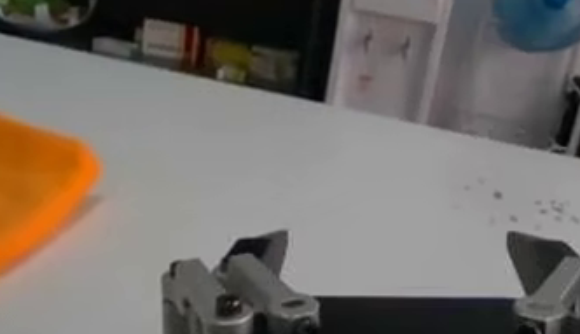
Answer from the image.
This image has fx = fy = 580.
What's the range from the camera to the spot at <62, 259>, in metres? Return JSON. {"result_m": 0.36}
3 m: is the spot at <559, 23> farther than that from the camera? Return JSON. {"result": false}
From where the camera sits, does the spot at <25, 327> lie nearer than the spot at <495, 25>? Return JSON. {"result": true}
Judge whether the spot at <233, 114> lies more than 0.3 m away from the camera. Return JSON. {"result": true}
Checking: how far is the spot at <566, 13> from my camera right now, in metres? Return JSON. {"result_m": 1.31}
how far is it the spot at <233, 114> to the spot at <495, 25>
I need it in metres. Return JSON. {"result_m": 1.14}
How far is the spot at <558, 69> from where the picture was taken, in metres? Return JSON. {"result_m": 1.77}
Based on this photo, what's the distance between the spot at <566, 13> and the spot at <559, 23>, in metres? Return JSON. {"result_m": 0.03}
